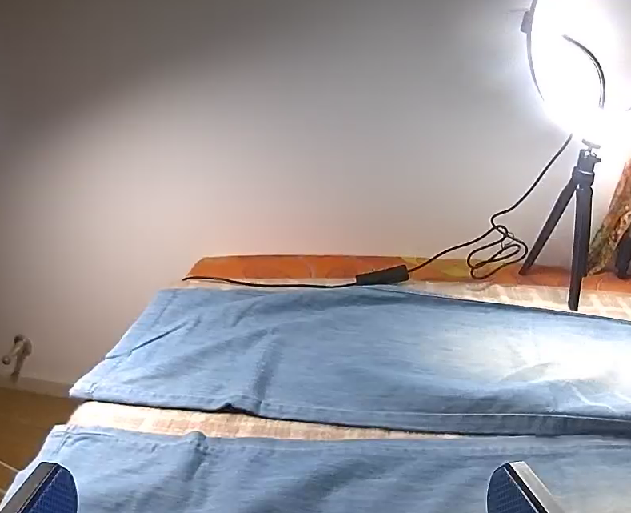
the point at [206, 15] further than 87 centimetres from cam Nope.
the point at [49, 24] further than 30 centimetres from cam Yep.
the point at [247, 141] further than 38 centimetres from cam Yep.
